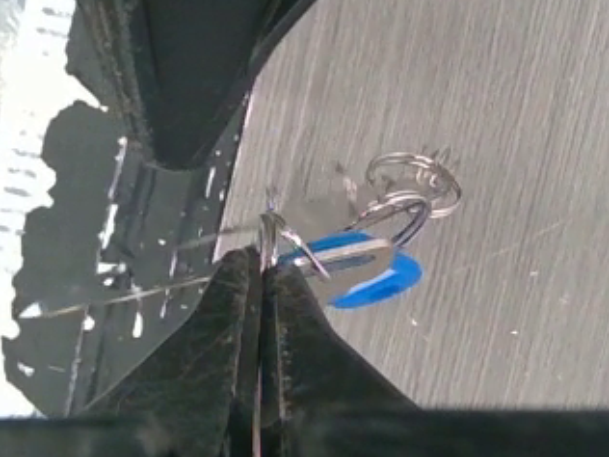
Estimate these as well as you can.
Prompt: Which sits further from the lens, the surface at <101, 361> or the surface at <236, 26>?
Response: surface at <101, 361>

Prompt: how far away is the surface at <584, 301> from the camera in this shot
I need it in cm.
Response: 47.2

Prompt: i need the depth for the surface at <164, 263>
I need it in cm.
Response: 46.1

